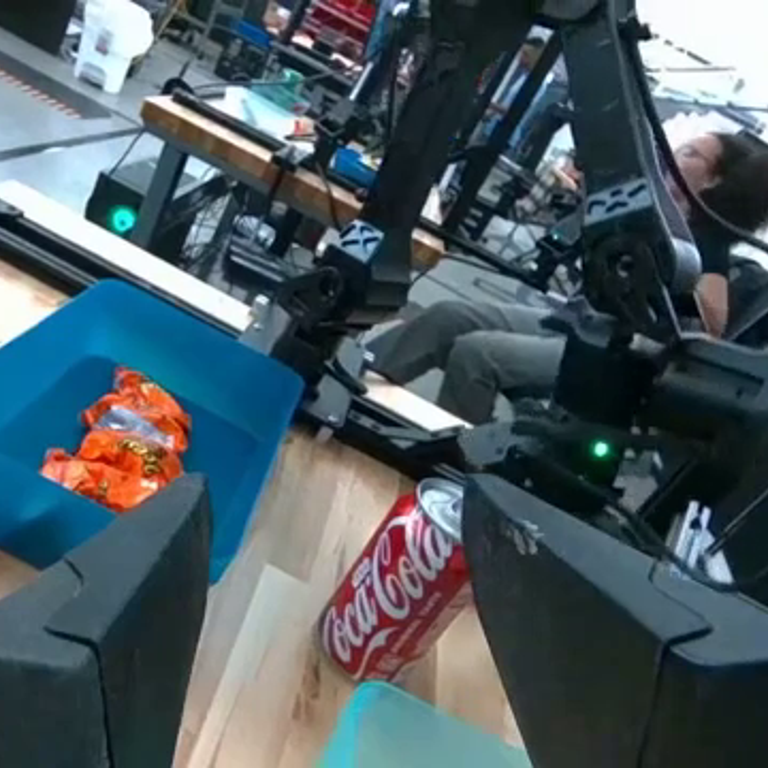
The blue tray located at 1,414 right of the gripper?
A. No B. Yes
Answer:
A
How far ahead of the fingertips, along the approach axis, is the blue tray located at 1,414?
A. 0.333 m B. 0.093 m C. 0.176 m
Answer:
A
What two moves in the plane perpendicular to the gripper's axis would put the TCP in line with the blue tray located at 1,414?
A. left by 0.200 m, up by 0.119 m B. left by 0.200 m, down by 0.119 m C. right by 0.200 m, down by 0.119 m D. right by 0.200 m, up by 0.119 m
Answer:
B
